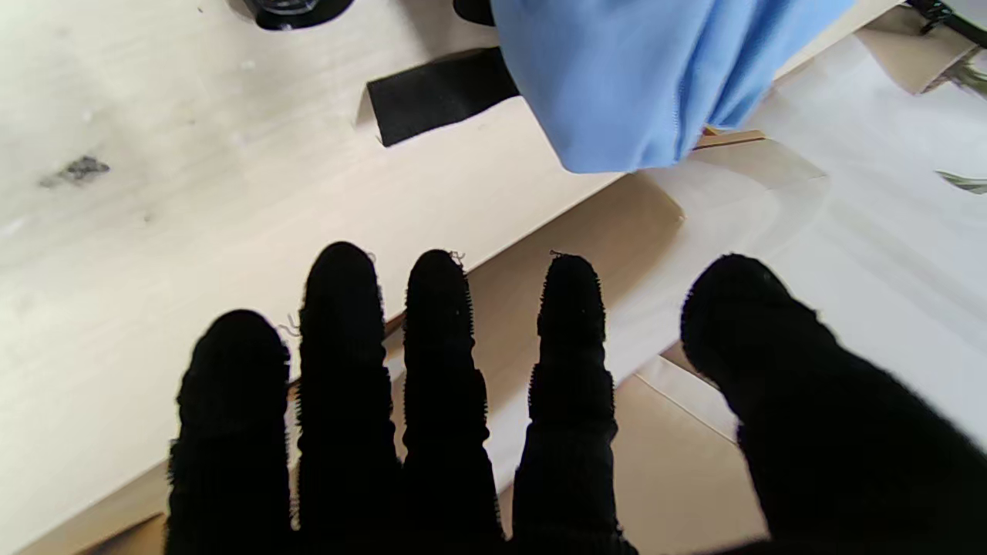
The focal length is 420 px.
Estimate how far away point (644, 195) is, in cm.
50.1
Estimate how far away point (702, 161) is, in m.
0.545
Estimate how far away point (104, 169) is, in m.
0.127
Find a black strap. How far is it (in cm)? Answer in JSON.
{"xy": [439, 92], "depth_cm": 18.0}
